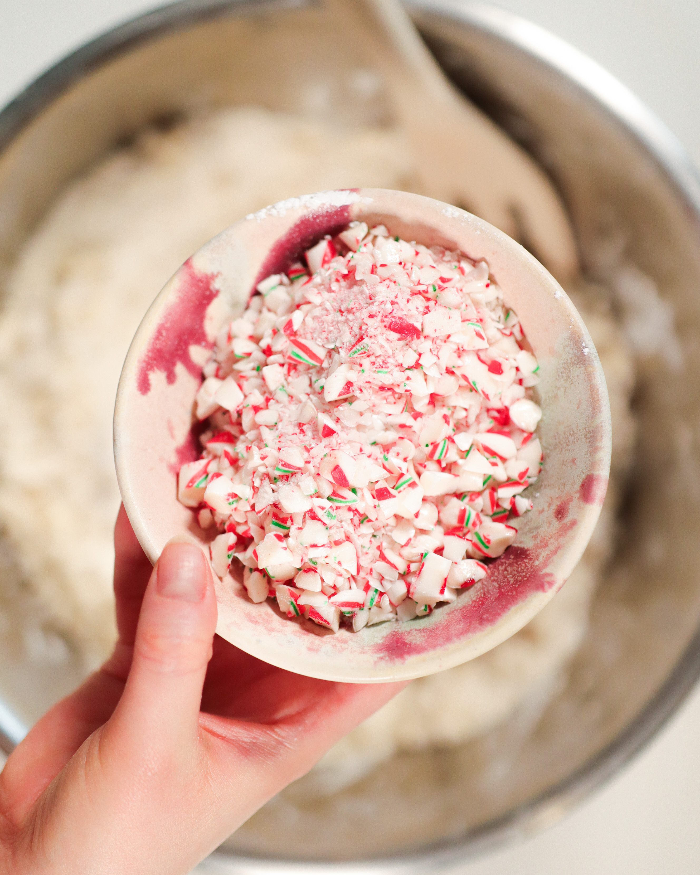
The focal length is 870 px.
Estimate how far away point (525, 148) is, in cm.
30.8
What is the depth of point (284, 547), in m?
0.188
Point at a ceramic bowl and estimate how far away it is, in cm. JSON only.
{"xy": [177, 441], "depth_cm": 20.9}
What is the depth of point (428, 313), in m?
0.194
